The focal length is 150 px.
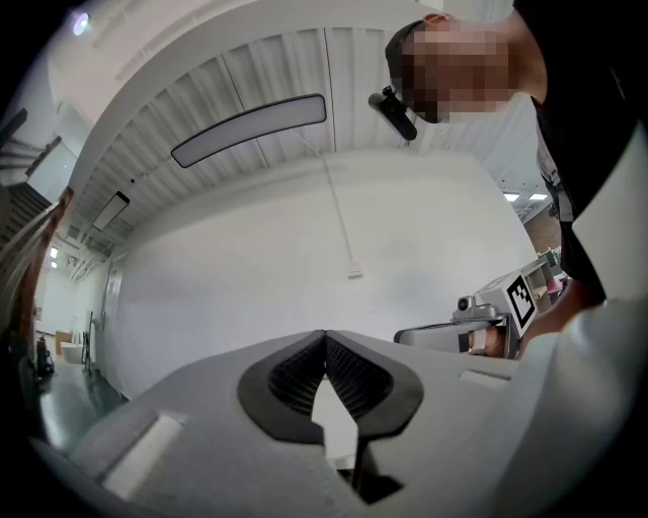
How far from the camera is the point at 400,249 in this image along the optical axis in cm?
102.1

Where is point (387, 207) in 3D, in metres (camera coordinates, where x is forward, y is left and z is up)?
(1.173, -0.510, 0.396)

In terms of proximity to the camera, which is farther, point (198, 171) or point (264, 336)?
point (198, 171)

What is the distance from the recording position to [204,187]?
5.110 ft

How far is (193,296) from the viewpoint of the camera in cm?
100.7

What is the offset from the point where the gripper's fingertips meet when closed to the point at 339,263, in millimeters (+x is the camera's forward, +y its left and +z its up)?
(908, -90, 2)

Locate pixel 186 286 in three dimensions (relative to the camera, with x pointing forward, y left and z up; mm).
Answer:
(1051, 1209, -271)

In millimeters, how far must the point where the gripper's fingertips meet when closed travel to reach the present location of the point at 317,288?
869

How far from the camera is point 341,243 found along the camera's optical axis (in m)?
1.076

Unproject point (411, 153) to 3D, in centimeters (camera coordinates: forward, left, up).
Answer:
(148.3, -103.6, 123.5)

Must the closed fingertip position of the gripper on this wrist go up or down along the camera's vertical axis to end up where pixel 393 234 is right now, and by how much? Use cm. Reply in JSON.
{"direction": "up", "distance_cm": 21.6}

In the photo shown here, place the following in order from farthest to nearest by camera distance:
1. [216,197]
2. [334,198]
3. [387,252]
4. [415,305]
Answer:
[216,197]
[334,198]
[387,252]
[415,305]

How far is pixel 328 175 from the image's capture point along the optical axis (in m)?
1.381

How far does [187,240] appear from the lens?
4.125 feet

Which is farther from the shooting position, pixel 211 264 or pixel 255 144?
pixel 255 144

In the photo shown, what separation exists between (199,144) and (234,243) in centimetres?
85.6

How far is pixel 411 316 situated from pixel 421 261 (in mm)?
390

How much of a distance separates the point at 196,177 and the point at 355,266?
6.769 ft

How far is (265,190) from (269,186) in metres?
0.062

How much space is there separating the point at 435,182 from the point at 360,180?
0.797m

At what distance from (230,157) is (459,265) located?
2.374 m

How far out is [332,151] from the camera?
154.7 centimetres

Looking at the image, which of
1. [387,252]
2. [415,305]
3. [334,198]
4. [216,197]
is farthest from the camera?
[216,197]

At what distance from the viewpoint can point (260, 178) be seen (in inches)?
58.12

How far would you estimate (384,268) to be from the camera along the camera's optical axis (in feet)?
3.206

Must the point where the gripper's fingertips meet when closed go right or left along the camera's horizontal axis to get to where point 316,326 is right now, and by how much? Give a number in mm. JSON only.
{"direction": "left", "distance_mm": 61}

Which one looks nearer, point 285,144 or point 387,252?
point 387,252
